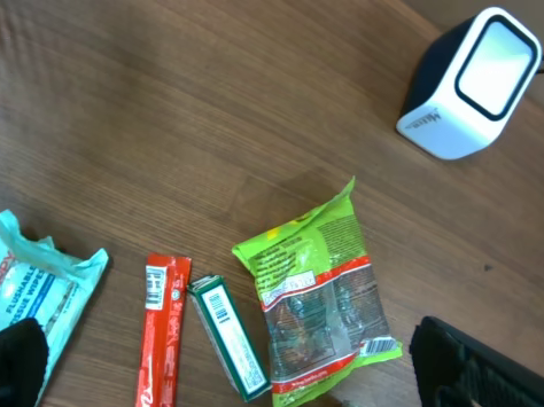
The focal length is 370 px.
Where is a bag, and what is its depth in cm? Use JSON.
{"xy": [305, 259], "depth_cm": 30.4}
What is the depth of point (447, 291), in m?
0.401
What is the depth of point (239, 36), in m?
0.351
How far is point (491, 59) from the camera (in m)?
0.353
